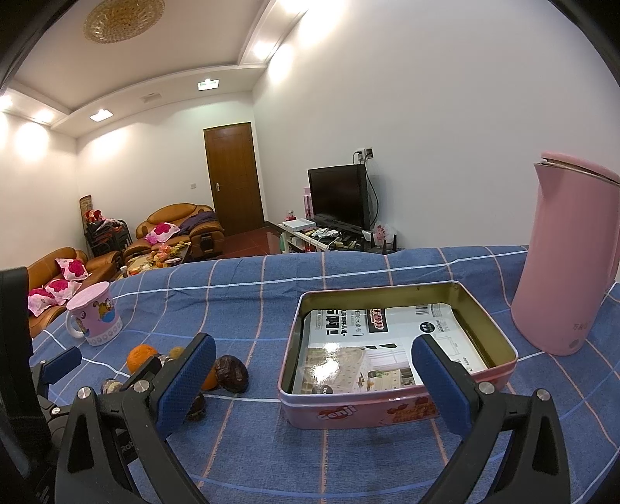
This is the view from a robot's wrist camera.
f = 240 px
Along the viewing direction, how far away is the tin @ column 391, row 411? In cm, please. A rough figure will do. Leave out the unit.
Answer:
15
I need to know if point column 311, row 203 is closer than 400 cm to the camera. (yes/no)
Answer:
Yes
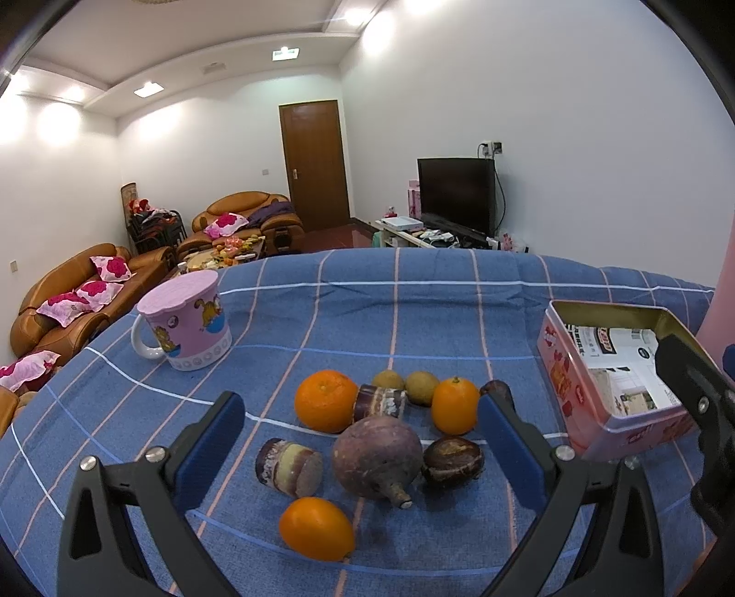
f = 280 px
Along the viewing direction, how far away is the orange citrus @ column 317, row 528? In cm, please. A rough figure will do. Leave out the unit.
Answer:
10
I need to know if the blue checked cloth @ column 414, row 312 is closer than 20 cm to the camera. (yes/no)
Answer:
No
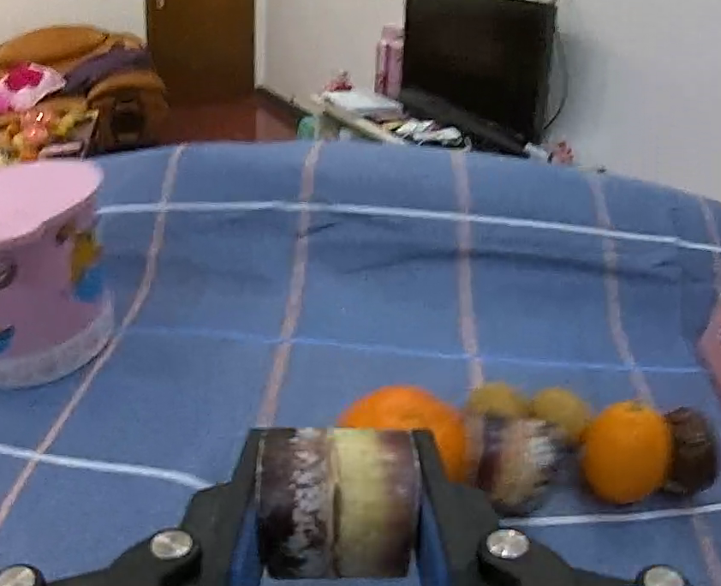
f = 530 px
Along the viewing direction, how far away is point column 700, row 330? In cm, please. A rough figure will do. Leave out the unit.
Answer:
27
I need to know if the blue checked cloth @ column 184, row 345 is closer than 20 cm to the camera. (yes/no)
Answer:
No
